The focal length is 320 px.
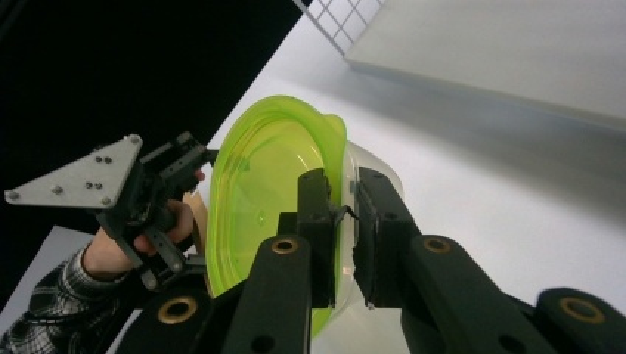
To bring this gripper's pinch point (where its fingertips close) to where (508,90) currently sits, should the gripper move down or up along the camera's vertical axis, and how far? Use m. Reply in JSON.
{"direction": "up", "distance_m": 0.060}

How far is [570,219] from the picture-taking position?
0.526 ft

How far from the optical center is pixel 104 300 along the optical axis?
0.387 metres

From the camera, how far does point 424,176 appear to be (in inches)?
8.98

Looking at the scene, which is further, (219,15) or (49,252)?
(49,252)

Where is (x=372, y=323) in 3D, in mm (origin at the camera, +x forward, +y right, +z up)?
(206, 39, -95)

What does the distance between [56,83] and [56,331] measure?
0.842m

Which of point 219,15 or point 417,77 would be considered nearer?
point 417,77

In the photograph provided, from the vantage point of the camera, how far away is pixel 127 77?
99.6cm

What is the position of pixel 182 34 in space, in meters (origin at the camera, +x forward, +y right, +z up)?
(1.000, -0.408, 0.446)

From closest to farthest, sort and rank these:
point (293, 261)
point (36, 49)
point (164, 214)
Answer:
point (293, 261), point (164, 214), point (36, 49)

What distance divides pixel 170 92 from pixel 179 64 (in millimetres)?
98

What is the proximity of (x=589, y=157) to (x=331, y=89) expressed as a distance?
0.790 feet

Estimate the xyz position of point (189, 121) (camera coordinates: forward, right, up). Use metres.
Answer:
(1.139, -0.436, 0.196)

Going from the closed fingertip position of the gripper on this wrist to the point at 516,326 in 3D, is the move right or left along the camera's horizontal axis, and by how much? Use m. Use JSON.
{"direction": "right", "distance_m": 0.023}

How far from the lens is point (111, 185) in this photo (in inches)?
9.55

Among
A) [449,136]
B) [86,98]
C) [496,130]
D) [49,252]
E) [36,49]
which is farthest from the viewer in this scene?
[49,252]

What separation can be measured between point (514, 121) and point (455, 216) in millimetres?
70

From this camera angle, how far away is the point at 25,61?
2.872 ft

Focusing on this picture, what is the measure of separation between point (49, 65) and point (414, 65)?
106.9 cm

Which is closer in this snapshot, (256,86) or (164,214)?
(164,214)

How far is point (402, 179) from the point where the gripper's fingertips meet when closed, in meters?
0.140

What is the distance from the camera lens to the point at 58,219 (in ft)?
3.719

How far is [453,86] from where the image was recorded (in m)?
0.231

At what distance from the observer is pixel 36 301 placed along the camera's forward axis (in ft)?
1.249

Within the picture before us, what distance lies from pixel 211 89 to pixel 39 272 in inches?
33.76

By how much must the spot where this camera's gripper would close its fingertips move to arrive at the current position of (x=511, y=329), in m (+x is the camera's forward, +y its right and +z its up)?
(-0.064, 0.021, -0.017)
